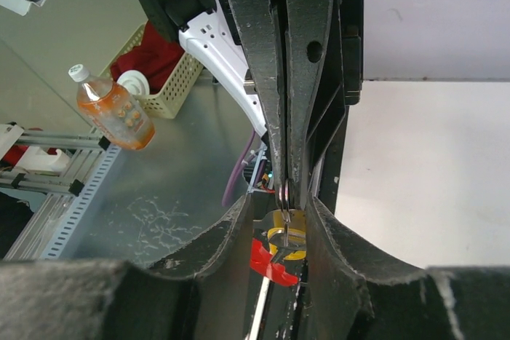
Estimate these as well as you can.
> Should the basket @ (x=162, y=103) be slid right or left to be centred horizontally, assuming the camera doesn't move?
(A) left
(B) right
B
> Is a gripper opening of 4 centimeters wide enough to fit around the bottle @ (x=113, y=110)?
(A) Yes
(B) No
B
